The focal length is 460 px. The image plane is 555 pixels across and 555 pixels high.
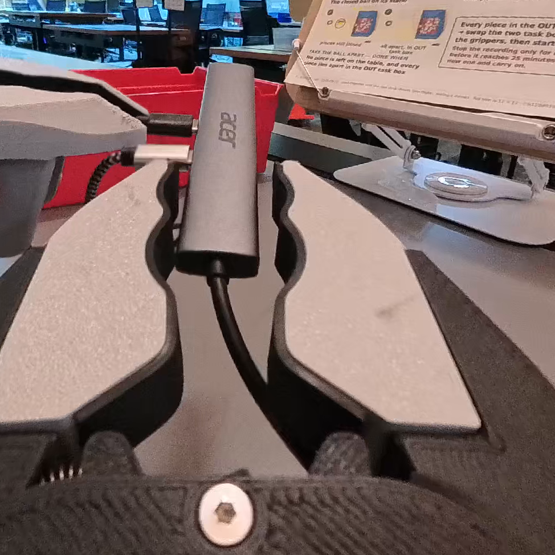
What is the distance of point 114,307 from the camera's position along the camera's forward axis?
79 millimetres

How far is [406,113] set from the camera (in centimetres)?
38.1

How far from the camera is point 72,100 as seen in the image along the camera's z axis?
13.2cm

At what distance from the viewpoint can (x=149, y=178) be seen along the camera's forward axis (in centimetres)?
11.0

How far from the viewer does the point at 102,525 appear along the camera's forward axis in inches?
2.09

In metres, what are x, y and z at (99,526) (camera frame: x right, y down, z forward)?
(-0.020, 0.026, 0.053)

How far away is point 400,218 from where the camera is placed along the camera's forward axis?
1.457 feet

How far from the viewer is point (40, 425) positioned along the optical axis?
0.210ft

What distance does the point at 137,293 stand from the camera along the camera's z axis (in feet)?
0.270

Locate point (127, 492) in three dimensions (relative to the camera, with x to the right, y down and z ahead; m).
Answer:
(-0.018, 0.023, 0.056)

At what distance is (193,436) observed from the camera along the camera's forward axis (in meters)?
0.215
